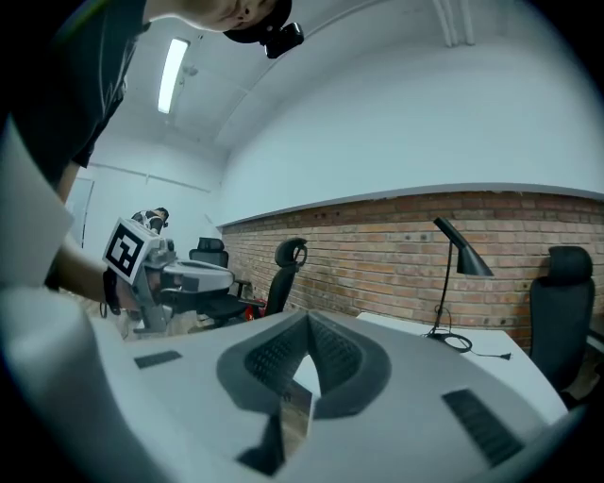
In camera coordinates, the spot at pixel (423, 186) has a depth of 535 millimeters.
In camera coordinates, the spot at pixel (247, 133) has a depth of 2190 millimeters.
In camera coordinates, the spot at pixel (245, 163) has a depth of 1929 millimeters.
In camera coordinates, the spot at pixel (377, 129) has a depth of 690 millimeters.
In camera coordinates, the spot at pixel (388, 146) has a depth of 647 millimeters.
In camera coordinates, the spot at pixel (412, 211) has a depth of 669 millimeters.
